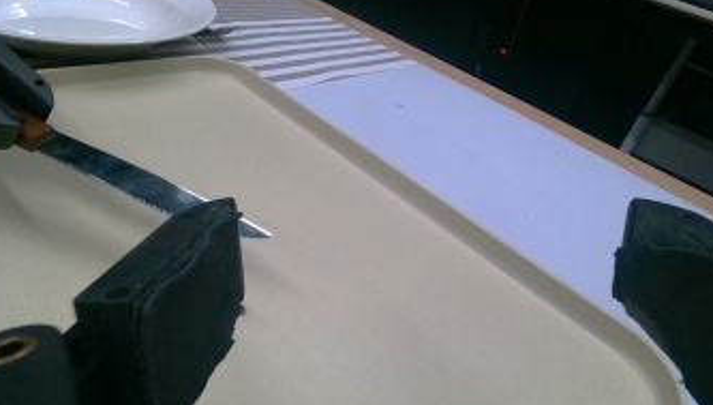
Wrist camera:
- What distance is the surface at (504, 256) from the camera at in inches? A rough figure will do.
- roughly 10 inches
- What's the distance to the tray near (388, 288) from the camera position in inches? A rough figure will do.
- roughly 9 inches
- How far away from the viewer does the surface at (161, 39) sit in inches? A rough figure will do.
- roughly 13 inches
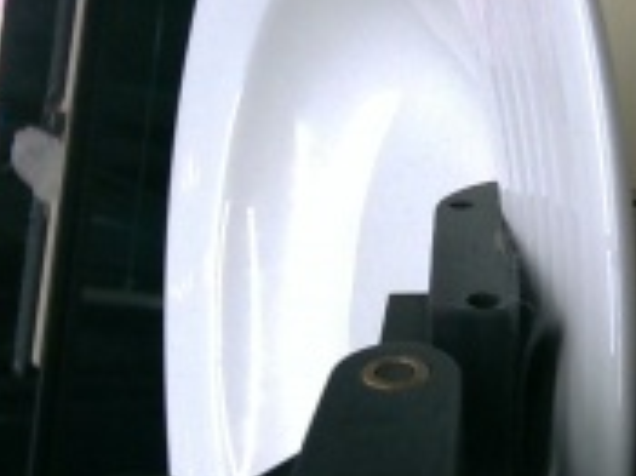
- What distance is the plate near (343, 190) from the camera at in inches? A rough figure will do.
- roughly 8 inches
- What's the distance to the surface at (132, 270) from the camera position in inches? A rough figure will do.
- roughly 69 inches
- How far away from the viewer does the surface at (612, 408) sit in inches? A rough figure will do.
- roughly 3 inches
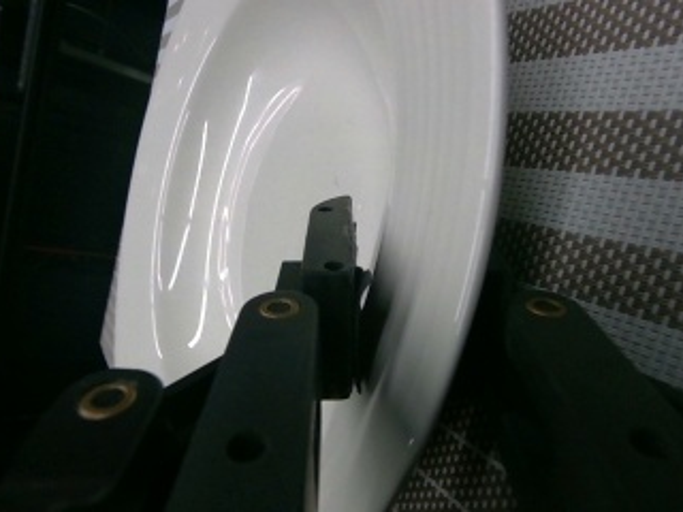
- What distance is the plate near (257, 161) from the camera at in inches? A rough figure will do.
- roughly 7 inches
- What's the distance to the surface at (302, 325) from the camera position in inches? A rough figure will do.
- roughly 3 inches
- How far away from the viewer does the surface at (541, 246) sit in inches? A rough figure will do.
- roughly 3 inches
